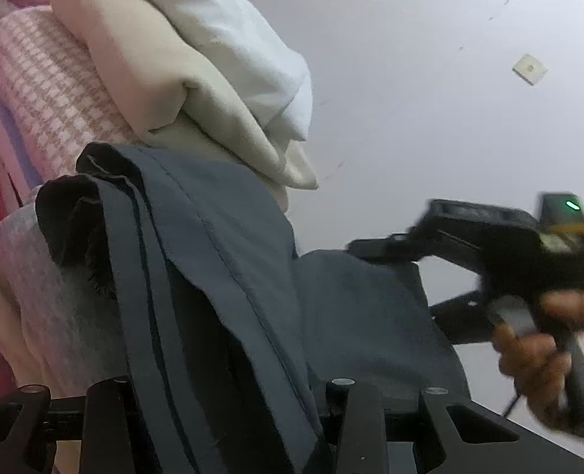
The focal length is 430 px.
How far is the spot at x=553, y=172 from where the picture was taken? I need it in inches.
40.3

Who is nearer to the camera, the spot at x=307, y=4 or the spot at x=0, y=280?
spot at x=0, y=280

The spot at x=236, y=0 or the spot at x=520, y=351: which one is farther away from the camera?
spot at x=236, y=0

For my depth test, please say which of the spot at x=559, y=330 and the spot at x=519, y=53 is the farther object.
spot at x=519, y=53

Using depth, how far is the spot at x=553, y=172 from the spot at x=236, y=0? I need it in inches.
41.4

